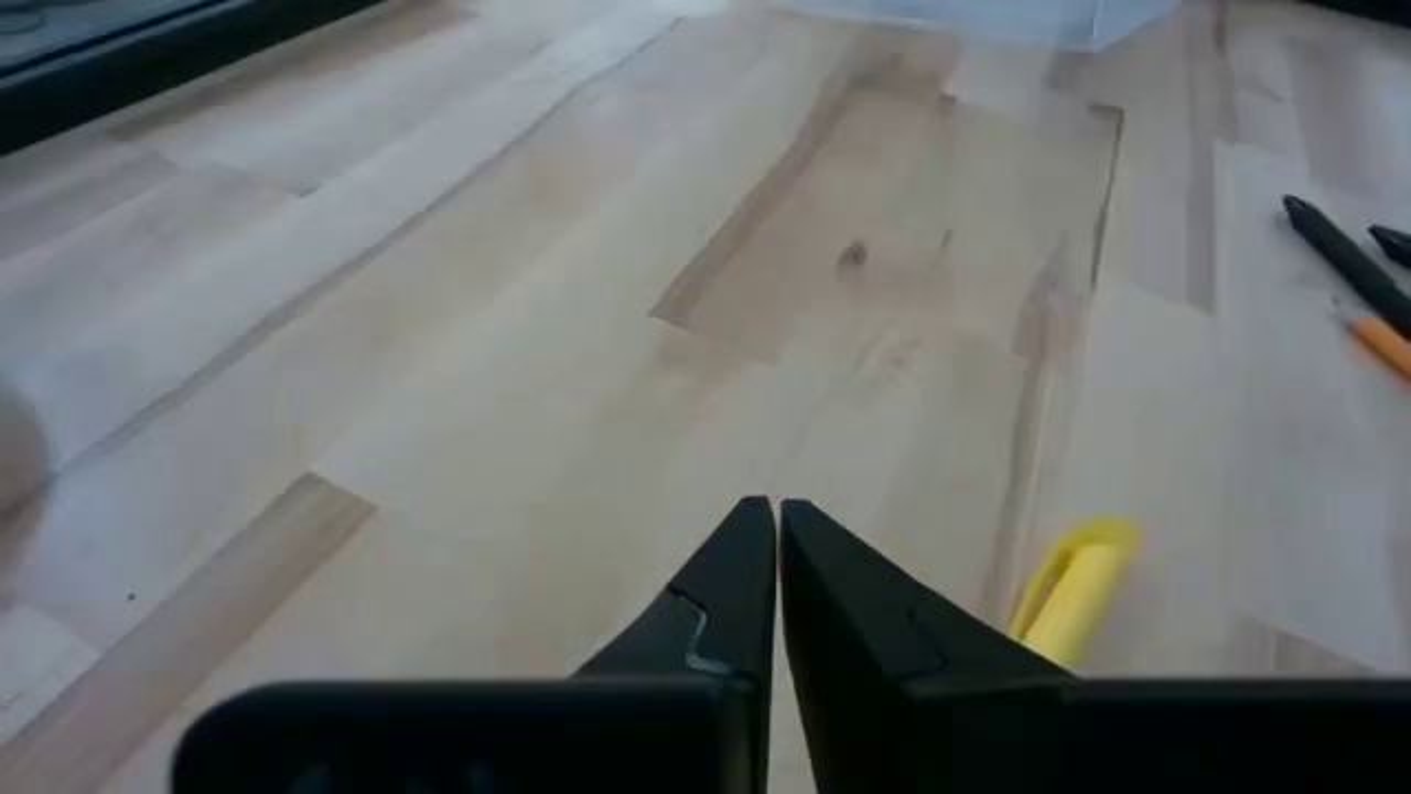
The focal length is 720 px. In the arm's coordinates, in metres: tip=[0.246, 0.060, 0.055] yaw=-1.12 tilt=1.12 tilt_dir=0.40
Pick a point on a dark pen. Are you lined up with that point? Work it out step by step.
Dark pen: pixel (1350, 261)
Where the gripper would land, going straight down: (724, 694)
Error right in the picture ≈ 0.242 m
Error up in the picture ≈ 0.169 m
Picture right, in the arm's axes = (cos(yaw), sin(yaw)) = (cos(-1.12), sin(-1.12)) = (0.436, -0.900)
Picture up, in the arm's axes = (-sin(yaw), cos(yaw)) = (0.900, 0.436)
Move = error right · picture right + error up · picture up = 0.242 · (0.436, -0.900) + 0.169 · (0.900, 0.436) = (0.258, -0.144) m
Goal = tip + move = (0.246, 0.060) + (0.258, -0.144) = (0.504, -0.084) m
Distance to move = √(0.258² + (-0.144)²) = 0.295 m
Lined up (within 0.02 m)? 0.295 ≥ 0.02, so no
